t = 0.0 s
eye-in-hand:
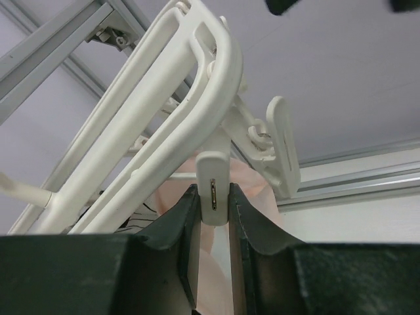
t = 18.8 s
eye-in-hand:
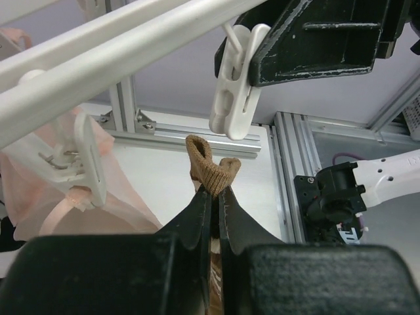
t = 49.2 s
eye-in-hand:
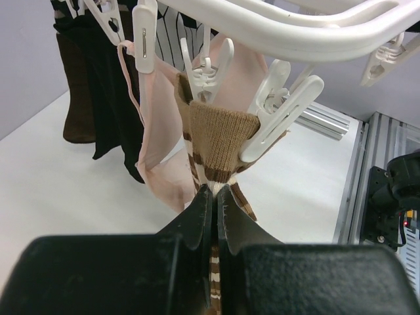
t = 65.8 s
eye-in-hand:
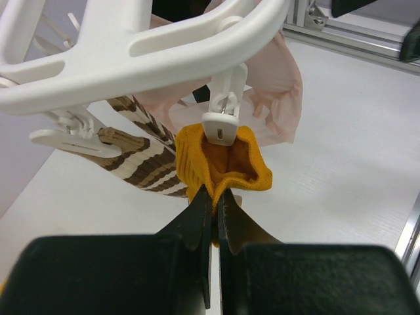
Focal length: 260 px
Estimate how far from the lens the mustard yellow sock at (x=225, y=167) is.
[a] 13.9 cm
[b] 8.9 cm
a
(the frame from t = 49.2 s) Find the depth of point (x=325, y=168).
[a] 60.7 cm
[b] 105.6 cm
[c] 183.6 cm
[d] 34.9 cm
a
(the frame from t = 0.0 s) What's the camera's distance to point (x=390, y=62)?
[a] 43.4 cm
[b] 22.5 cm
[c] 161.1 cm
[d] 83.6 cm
a
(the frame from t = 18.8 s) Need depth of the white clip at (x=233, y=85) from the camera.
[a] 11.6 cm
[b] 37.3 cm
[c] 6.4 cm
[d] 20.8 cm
a
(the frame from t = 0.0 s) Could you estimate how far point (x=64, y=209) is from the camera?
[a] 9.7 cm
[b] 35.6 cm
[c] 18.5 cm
c
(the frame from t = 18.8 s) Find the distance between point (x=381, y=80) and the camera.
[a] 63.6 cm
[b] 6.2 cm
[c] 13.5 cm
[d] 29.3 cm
a
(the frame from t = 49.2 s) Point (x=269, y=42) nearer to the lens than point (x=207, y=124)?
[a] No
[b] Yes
b
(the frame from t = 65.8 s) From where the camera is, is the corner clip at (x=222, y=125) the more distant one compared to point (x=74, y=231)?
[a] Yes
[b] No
b
